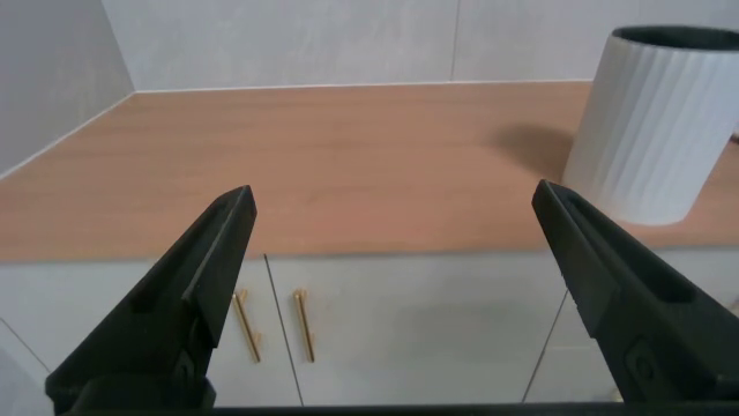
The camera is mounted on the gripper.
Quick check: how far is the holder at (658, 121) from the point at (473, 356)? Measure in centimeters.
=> 41.8 centimeters
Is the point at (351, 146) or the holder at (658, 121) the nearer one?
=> the holder at (658, 121)
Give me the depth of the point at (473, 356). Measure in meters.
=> 0.615 meters
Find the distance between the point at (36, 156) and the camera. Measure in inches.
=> 25.3 inches
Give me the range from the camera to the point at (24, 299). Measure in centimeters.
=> 51.6 centimeters
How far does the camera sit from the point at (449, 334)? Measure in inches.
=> 22.6 inches
